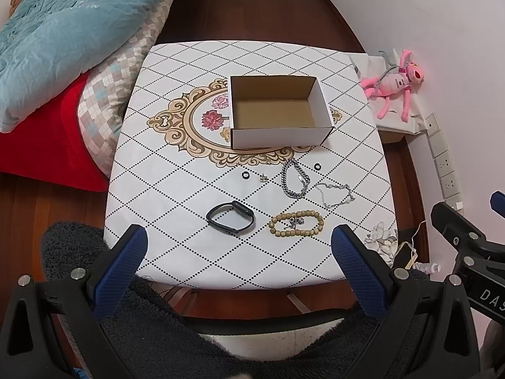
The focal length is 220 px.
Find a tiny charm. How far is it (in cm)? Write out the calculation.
Pixel: (295, 219)
Edges: (295, 211), (296, 235)
Span in pixels = sqrt((296 - 295)^2 + (235 - 211)^2) = 24 px
Real span: about 4.0 cm
Distance = focal length * real span / span in pixels = 220 * 4.0 / 24 = 36.7 cm
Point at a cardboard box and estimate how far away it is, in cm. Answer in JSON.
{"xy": [273, 111], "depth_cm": 44.2}
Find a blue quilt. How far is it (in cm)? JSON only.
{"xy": [77, 19], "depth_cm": 35.8}
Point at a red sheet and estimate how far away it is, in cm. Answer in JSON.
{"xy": [46, 139], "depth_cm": 41.1}
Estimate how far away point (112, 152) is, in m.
0.455
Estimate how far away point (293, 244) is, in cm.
34.4
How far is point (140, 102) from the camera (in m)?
0.448
